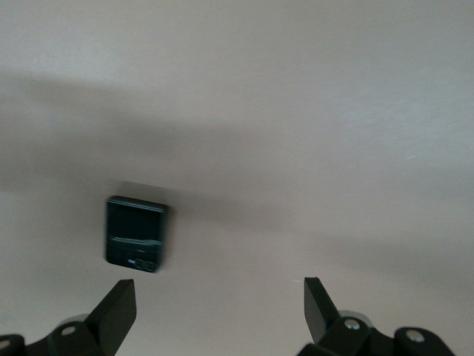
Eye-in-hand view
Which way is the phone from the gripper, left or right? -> Left
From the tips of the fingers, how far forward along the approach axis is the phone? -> 170 mm
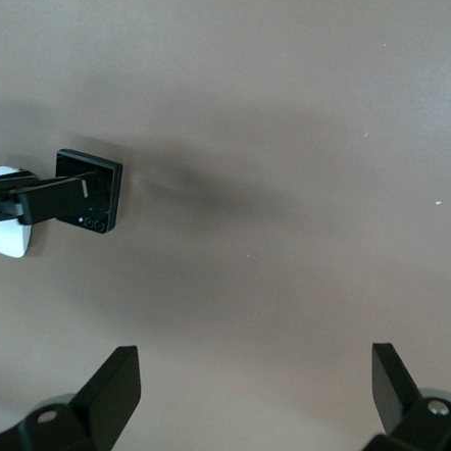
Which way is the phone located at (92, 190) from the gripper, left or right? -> Left
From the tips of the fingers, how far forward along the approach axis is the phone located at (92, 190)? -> 279 mm
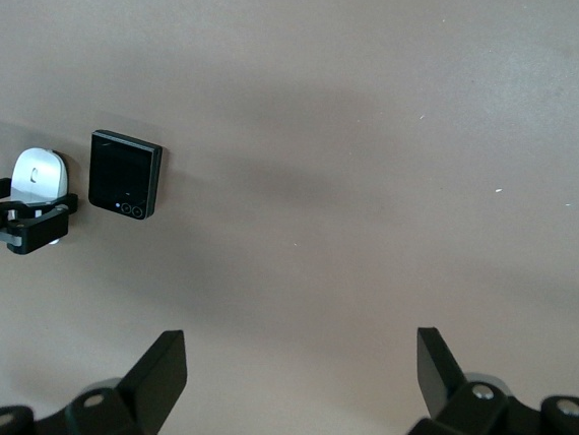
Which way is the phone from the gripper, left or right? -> Left
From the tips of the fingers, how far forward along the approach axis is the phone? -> 257 mm
